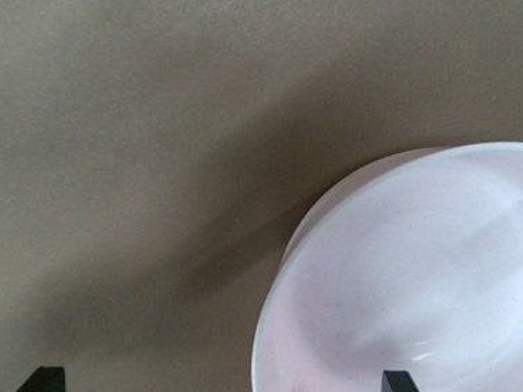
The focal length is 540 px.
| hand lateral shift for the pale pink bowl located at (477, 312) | 0.08 meters to the right |
